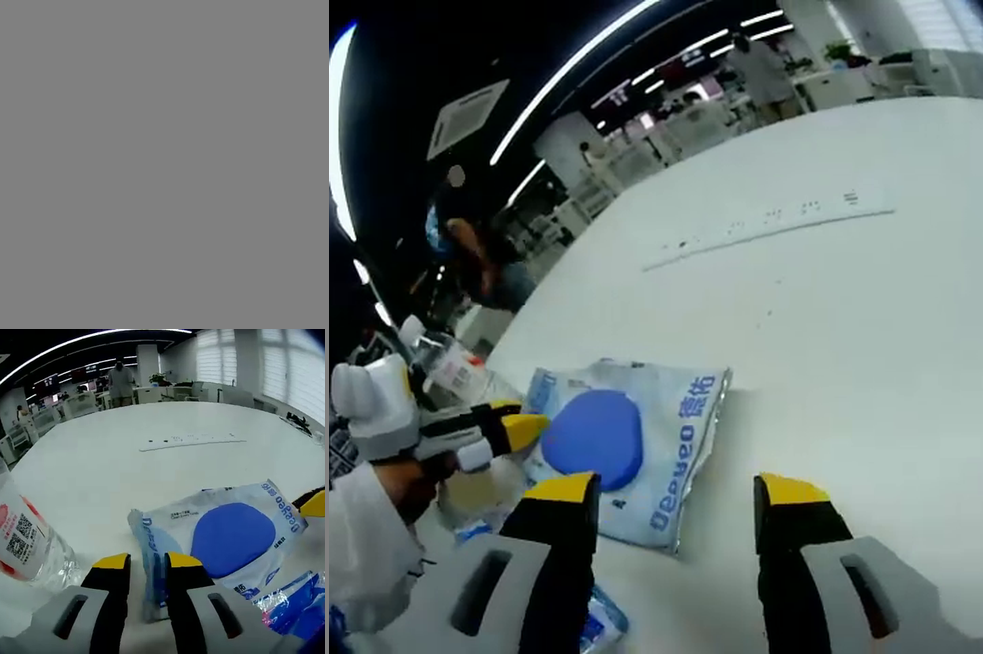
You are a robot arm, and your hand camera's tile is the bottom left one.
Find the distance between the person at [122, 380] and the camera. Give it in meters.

1.832 m

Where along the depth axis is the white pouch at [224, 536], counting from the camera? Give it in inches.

5.1 in

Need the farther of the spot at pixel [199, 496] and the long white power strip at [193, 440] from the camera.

The long white power strip at [193, 440]

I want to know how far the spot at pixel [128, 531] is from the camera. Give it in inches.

6.0 in

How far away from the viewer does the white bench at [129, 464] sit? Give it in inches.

9.7 in

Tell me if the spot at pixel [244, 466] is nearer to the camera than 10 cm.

No

